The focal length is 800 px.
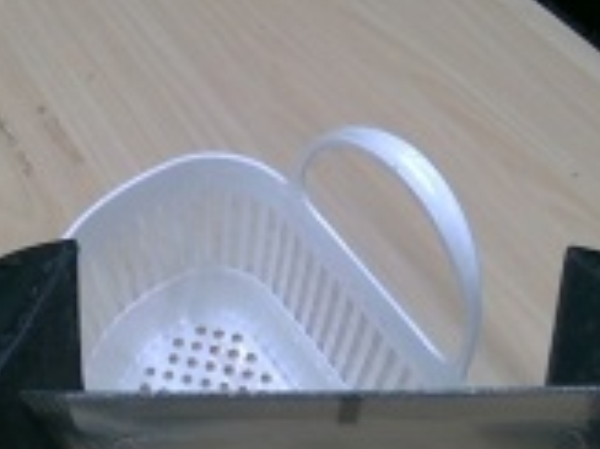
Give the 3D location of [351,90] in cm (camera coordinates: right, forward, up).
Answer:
(2.9, 47.0, 7.8)

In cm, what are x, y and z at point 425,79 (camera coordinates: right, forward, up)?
(7.2, 48.0, 8.6)

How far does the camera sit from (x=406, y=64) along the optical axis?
48.6 cm

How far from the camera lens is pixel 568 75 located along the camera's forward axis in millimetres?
493

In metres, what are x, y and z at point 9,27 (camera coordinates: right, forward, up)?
(-0.179, 0.479, 0.121)

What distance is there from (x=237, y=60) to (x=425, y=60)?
113 millimetres

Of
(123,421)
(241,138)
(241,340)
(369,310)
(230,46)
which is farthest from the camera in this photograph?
(230,46)

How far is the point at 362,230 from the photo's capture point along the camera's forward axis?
0.41m

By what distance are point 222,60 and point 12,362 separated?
0.42m

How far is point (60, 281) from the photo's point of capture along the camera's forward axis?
0.09 metres

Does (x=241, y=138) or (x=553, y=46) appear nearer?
(x=241, y=138)

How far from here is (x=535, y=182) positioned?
1.443ft

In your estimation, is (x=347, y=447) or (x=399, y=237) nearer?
(x=347, y=447)

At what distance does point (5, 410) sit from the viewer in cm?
7.2

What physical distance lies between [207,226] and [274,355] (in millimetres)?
72

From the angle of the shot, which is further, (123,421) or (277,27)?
(277,27)

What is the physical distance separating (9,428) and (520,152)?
411 mm

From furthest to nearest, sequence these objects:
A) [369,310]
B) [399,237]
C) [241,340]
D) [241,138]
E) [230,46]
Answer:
[230,46] → [241,138] → [399,237] → [241,340] → [369,310]

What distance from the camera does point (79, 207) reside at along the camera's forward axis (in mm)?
403

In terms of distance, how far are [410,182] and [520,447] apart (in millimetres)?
158

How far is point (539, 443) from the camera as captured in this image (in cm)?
7.4

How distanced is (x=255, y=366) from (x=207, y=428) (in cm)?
29.4

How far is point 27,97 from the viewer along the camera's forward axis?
0.45 metres
